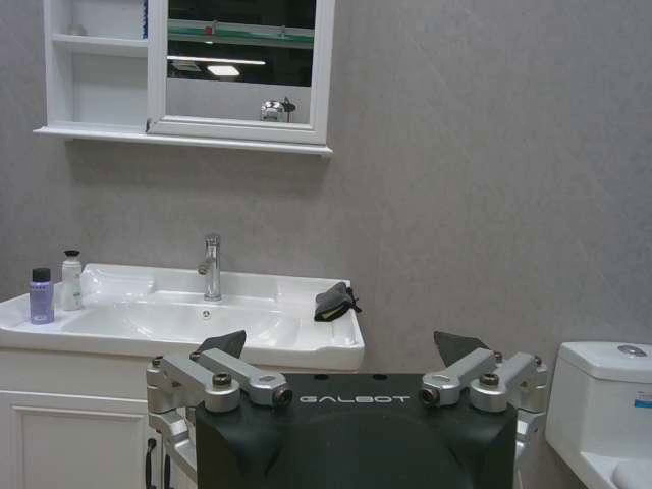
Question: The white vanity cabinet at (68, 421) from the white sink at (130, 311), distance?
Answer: Looks like 32.2 cm.

